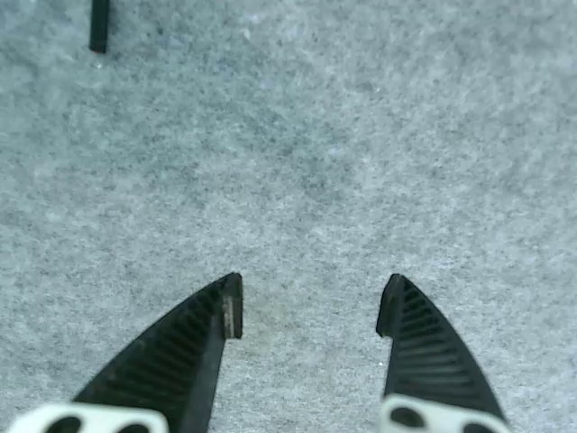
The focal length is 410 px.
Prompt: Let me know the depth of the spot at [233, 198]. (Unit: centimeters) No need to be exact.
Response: The depth is 15 cm.

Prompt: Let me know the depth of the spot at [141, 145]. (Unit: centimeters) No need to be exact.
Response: The depth is 14 cm.

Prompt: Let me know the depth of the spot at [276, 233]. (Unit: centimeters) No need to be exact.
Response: The depth is 16 cm.

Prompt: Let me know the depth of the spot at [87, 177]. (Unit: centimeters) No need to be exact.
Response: The depth is 15 cm.

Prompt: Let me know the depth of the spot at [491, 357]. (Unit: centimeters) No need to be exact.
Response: The depth is 18 cm.

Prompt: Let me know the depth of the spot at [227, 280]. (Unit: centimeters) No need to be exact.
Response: The depth is 12 cm.

